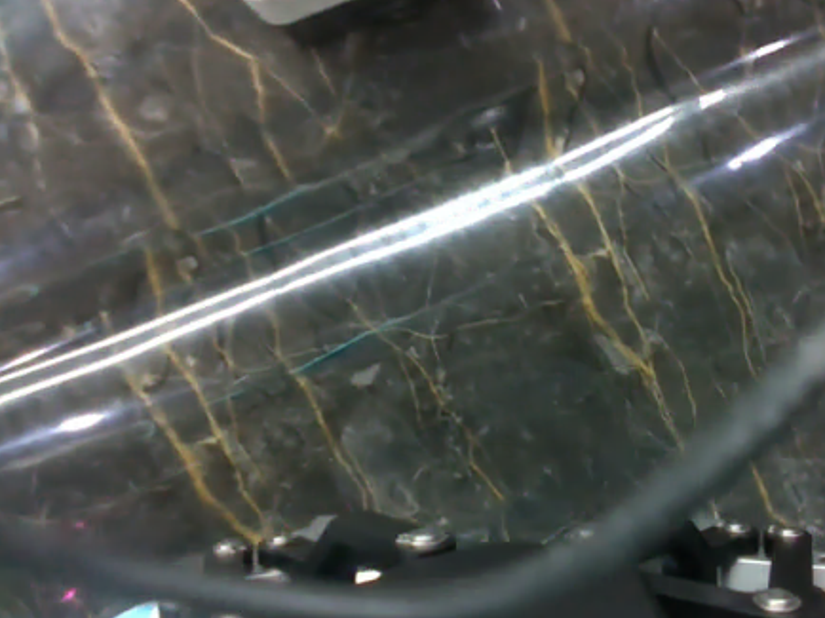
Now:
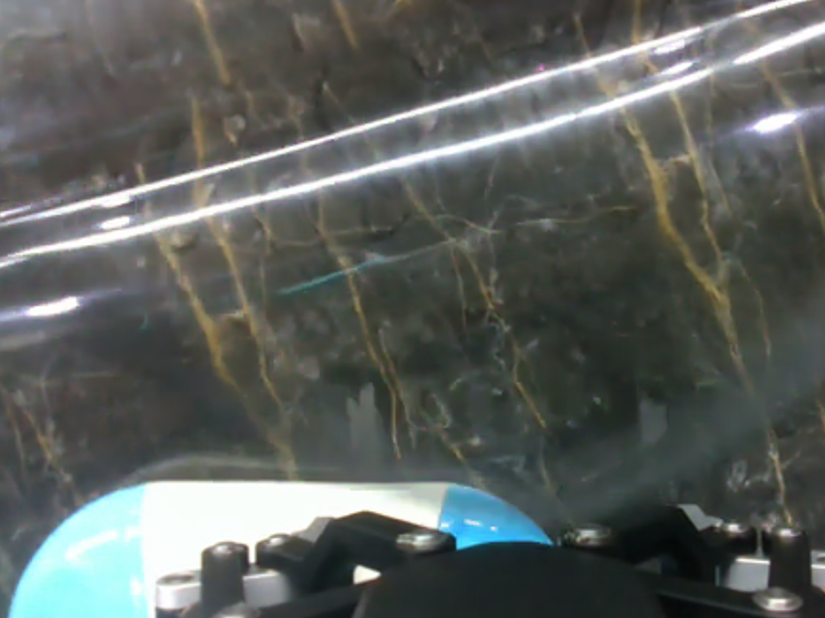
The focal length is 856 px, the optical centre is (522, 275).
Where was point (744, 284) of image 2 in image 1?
[667, 355]
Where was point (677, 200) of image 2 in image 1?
[599, 290]
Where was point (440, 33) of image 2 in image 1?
[368, 159]
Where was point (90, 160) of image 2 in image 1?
[57, 316]
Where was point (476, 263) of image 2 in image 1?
[423, 366]
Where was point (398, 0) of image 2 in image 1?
[327, 134]
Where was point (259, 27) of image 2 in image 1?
[198, 174]
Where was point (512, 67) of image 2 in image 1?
[438, 183]
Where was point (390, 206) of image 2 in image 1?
[340, 326]
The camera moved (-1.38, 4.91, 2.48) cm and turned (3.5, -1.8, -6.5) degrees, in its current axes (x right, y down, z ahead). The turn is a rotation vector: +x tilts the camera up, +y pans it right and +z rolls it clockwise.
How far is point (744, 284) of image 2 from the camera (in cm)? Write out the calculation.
Match in image 1: (667, 355)
Lens distortion: small
With the camera's turn undone = (667, 355) rotated by (-3.5, 1.8, 6.5) degrees = (683, 426)
Shift in y = 426 - 284 = 142 px
Pixels from centre = 426 - 275 = 151 px
Depth = (focal length * move down - pixels from centre * move ahead) / shift = (856 * 4.91 - 151 * 2.48) / 142 = (4202.96 - 374.48) / 142 = 3828.48 / 142 = 27.0 cm
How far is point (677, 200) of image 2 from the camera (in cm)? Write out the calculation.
Match in image 1: (599, 290)
Lens distortion: small
With the camera's turn undone = (599, 290) rotated by (-3.5, 1.8, 6.5) degrees = (621, 353)
Shift in y = 353 - 200 = 153 px
Pixels from centre = 353 - 275 = 78 px
Depth = (focal length * move down - pixels from centre * move ahead) / shift = (856 * 4.91 - 78 * 2.48) / 153 = (4202.96 - 193.44) / 153 = 4009.52 / 153 = 26.2 cm
